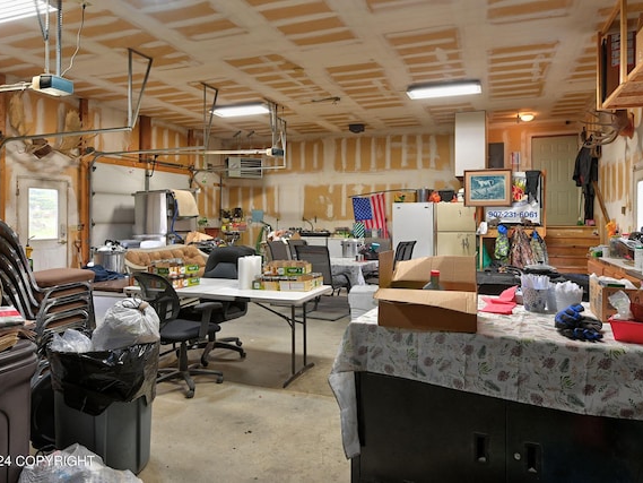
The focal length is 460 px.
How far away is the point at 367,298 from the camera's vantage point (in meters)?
3.86

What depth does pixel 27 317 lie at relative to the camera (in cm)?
290

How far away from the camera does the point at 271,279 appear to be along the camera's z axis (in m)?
3.81

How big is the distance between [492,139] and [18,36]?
7.74m

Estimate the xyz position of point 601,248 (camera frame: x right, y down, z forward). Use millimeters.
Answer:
(3202, 77, 5159)

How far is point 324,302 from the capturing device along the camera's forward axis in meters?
7.22

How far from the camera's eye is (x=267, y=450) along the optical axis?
2.62 metres

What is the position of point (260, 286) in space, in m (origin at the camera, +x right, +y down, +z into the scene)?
(-0.51, 0.38, 3.84)

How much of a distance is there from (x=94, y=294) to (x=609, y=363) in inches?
161

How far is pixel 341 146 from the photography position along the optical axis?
1009cm

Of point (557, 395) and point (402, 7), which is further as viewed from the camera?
point (402, 7)

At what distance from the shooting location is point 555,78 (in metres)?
6.00

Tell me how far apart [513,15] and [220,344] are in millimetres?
4138

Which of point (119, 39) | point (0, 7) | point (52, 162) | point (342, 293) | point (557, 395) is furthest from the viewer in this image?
point (342, 293)

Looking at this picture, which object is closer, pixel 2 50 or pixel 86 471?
pixel 86 471

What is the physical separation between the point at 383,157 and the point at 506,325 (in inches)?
320

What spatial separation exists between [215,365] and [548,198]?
735 cm

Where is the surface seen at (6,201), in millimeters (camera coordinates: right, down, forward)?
(-4088, -513, 6026)

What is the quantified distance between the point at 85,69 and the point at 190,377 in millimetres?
4269

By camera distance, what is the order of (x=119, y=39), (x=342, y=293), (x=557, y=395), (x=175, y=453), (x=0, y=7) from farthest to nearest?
(x=342, y=293) > (x=119, y=39) > (x=0, y=7) > (x=175, y=453) > (x=557, y=395)

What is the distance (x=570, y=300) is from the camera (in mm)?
2151

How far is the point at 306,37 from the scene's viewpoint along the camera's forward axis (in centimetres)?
477

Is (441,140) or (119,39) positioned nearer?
(119,39)
